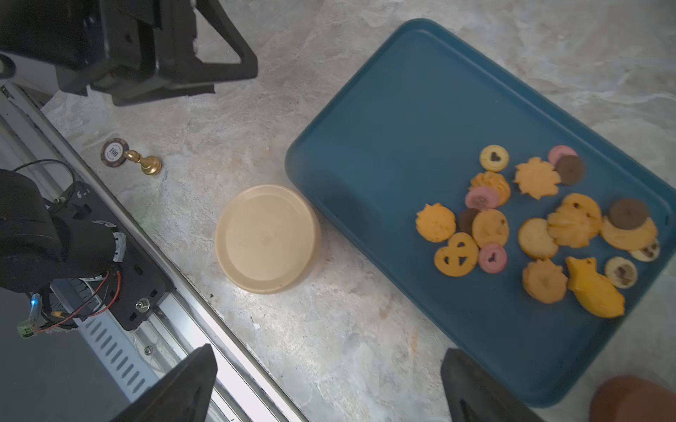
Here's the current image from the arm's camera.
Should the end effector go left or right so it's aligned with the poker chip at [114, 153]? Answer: Left
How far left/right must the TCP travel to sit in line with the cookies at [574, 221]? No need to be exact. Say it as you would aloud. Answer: Two hundred fifty-four millimetres to the right
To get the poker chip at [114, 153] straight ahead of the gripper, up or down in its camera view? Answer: Up
